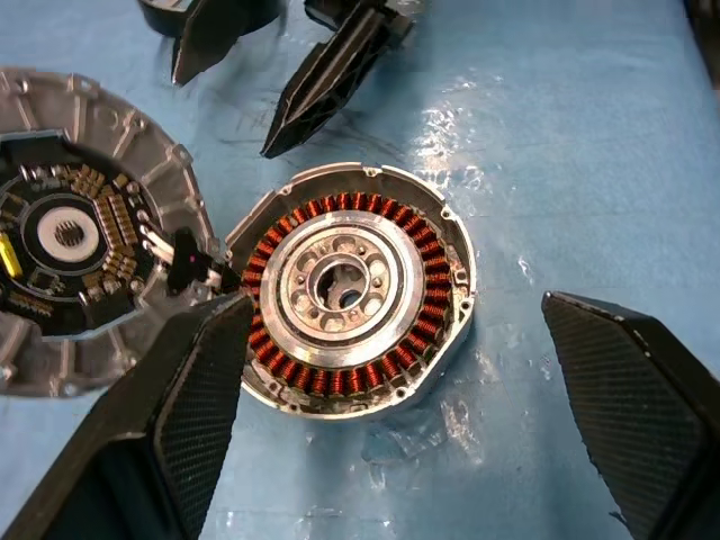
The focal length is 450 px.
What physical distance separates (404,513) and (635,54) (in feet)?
0.73

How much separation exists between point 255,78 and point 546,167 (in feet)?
0.52

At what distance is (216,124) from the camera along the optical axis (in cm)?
23.4

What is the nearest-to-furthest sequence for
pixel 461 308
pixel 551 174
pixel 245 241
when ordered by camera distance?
pixel 461 308 < pixel 245 241 < pixel 551 174

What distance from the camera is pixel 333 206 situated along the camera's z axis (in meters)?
0.16

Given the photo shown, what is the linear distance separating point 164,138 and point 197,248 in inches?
1.29

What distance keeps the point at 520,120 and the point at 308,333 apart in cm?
13.7

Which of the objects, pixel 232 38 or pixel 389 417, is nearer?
pixel 389 417

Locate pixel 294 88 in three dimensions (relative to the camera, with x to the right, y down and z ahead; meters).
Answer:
(-0.028, -0.079, 0.186)

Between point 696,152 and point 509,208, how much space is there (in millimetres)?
82

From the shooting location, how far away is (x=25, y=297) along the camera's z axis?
0.11m

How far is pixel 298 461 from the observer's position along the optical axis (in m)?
0.16

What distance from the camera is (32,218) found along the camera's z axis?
113 mm

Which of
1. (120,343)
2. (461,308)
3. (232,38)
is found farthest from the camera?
(232,38)

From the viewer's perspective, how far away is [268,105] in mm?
231

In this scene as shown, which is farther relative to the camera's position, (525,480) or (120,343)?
(525,480)

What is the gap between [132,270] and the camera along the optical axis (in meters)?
0.12

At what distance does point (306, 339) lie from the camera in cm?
14.7

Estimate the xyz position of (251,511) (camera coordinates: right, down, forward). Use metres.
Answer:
(-0.039, 0.085, 0.157)

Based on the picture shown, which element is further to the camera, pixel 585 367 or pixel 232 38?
pixel 232 38

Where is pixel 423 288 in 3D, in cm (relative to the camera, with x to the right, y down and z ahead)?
(2.1, 0.5, 14.5)

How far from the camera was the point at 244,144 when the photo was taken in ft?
0.73

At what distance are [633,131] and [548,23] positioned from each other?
75mm
